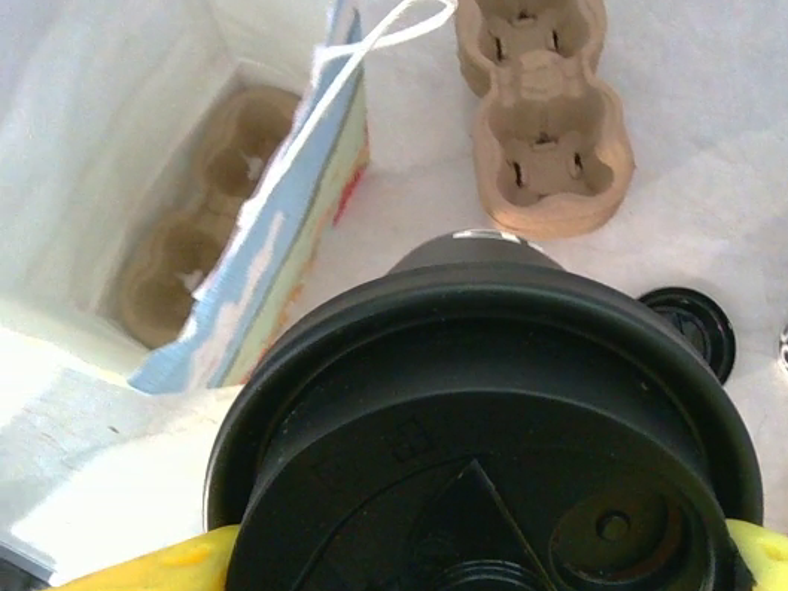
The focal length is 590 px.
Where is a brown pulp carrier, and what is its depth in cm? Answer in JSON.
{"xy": [194, 232], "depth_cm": 44.3}
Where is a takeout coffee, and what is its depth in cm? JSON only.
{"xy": [484, 471], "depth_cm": 7.2}
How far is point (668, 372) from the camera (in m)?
0.08
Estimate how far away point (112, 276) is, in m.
0.42
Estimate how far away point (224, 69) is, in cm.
43.7
